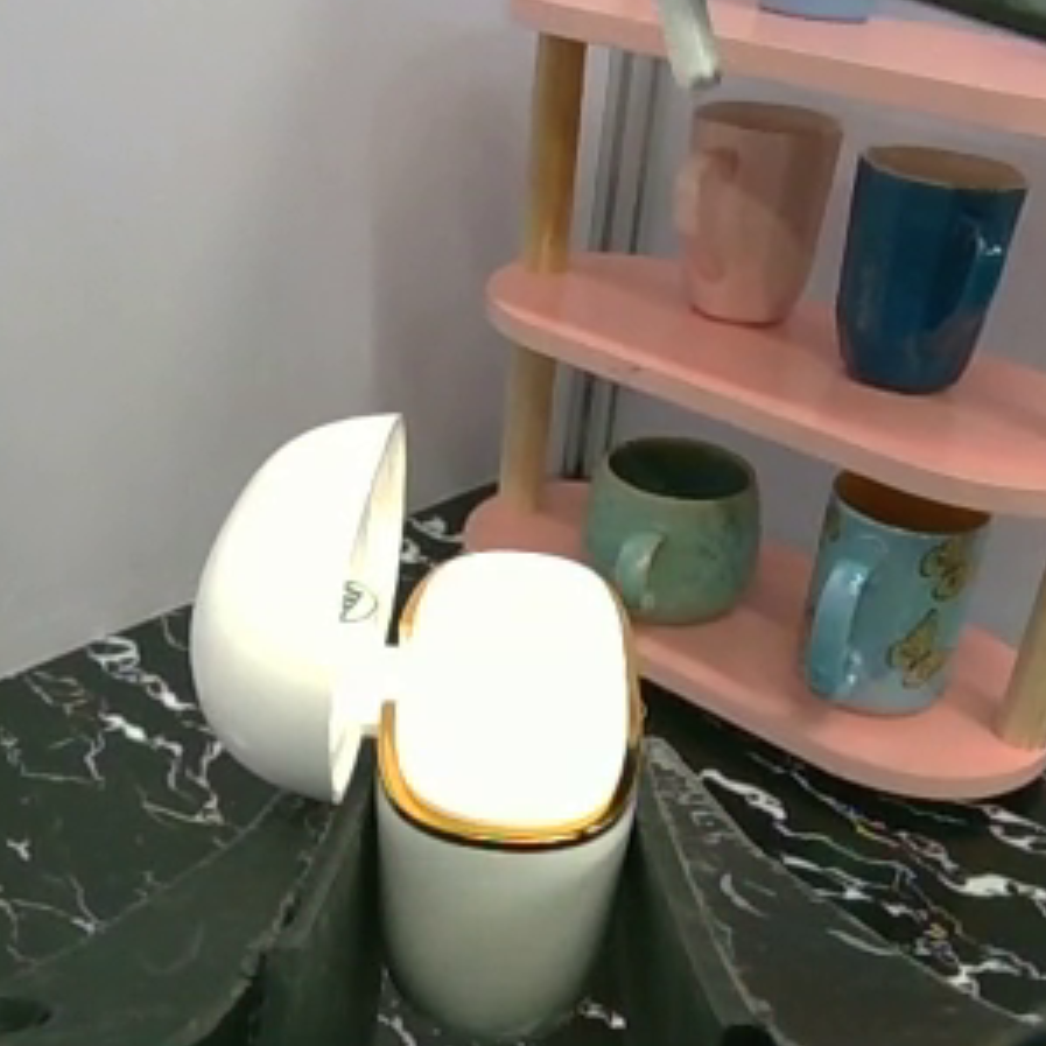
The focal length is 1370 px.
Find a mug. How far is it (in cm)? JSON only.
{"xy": [935, 215], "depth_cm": 64.8}
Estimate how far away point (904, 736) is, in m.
0.73
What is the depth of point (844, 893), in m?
0.66
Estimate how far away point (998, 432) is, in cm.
67.7
